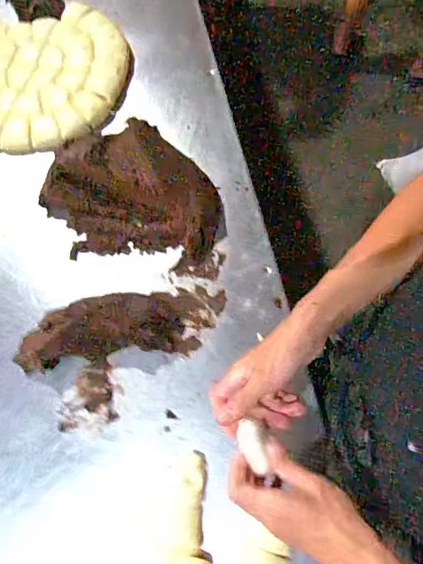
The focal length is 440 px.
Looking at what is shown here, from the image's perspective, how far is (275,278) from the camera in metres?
0.68

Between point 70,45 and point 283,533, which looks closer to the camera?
point 283,533

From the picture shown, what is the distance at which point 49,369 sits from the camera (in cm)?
63.3

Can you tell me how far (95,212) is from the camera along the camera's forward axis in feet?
2.30

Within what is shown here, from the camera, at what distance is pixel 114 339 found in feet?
2.11

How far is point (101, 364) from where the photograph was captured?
63.5cm

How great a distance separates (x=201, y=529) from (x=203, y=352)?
8.72 inches

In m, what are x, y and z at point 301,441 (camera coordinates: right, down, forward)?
(0.090, 0.158, 0.441)

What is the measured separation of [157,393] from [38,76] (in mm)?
603

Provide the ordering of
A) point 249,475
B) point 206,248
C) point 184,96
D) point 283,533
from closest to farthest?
point 283,533 < point 249,475 < point 206,248 < point 184,96

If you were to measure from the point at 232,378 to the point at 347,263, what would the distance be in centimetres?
17.7

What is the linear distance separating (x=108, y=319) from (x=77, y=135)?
1.087 feet

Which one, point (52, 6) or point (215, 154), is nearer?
point (215, 154)

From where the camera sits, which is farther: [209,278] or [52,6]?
[52,6]

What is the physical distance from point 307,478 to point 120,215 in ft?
1.54

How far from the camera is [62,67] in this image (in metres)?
0.80

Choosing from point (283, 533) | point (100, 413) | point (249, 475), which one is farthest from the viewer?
point (100, 413)

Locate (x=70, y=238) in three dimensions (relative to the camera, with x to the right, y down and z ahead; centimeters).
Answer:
(-22.3, -7.0, 70.9)

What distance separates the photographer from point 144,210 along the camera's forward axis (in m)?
0.70

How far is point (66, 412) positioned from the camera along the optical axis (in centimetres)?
61.9

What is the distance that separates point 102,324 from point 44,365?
0.311 ft

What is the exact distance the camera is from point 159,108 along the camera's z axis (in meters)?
0.77

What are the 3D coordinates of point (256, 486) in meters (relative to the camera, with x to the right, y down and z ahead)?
(0.043, 0.194, 0.423)
